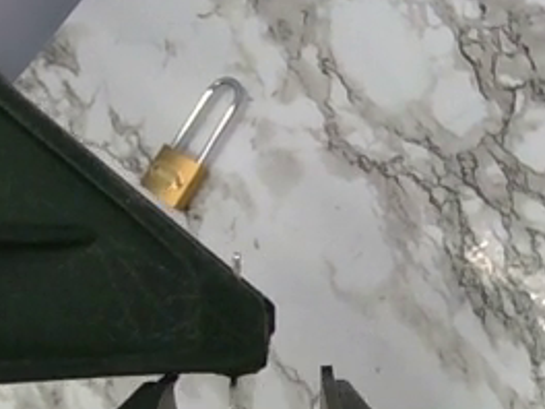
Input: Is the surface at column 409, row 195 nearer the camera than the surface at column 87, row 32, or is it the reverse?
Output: The surface at column 409, row 195
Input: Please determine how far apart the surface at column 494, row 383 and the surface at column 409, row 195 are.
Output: About 94 millimetres
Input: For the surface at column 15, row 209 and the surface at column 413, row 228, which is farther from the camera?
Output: The surface at column 413, row 228
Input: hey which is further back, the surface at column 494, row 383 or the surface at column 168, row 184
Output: The surface at column 168, row 184
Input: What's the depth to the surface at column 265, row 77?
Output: About 434 millimetres
